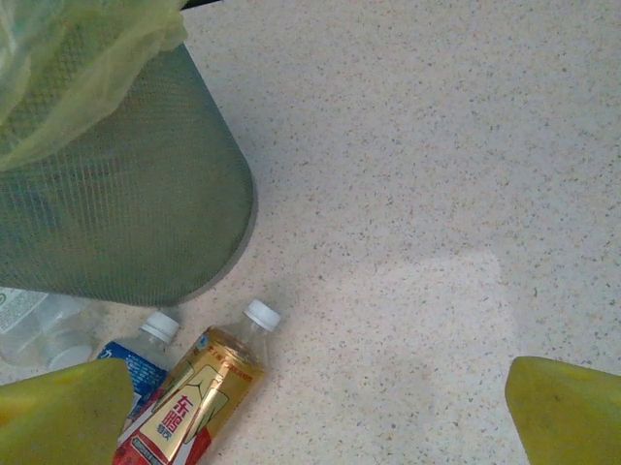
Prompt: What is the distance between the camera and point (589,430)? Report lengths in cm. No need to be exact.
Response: 7 cm

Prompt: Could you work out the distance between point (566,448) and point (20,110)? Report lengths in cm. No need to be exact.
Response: 18 cm

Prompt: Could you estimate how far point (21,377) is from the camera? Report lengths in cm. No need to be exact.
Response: 40 cm

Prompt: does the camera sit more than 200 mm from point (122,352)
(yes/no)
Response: Yes

